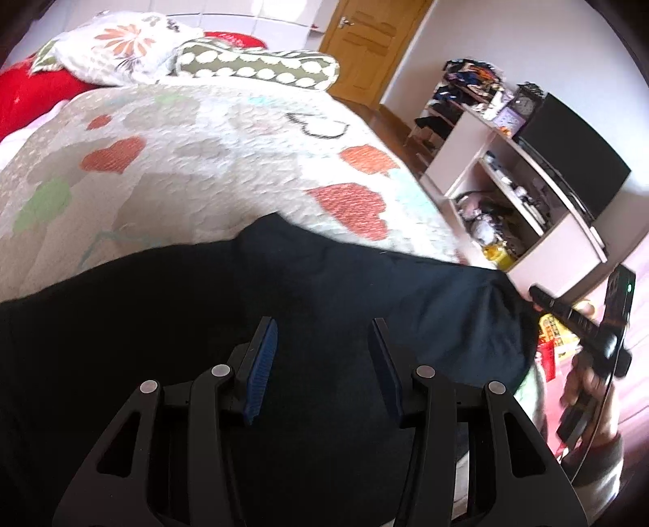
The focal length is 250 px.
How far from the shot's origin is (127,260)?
124 mm

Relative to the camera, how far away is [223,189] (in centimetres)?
22.4

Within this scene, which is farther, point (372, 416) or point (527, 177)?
point (527, 177)

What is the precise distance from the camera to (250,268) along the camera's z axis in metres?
0.17

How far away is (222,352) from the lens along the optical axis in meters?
0.13

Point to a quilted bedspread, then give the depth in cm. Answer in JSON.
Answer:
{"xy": [195, 170], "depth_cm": 22.9}

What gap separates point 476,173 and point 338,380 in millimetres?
1617

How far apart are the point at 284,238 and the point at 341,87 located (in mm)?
3000

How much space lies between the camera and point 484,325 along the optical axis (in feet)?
0.68

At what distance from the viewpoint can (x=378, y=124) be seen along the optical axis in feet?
7.38

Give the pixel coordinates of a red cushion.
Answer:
(37, 97)

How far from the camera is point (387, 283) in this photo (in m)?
0.20

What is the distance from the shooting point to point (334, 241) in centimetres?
20.4

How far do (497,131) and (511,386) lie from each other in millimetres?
1447

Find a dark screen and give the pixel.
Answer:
(576, 158)

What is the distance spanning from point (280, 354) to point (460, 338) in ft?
0.51

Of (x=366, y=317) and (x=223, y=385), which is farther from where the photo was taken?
(x=366, y=317)

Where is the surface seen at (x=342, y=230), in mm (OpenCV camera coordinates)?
(20, -33, 238)

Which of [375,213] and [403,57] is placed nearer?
[375,213]

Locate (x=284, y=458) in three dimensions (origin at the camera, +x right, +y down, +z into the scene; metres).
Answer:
(-0.020, 0.108, 0.108)
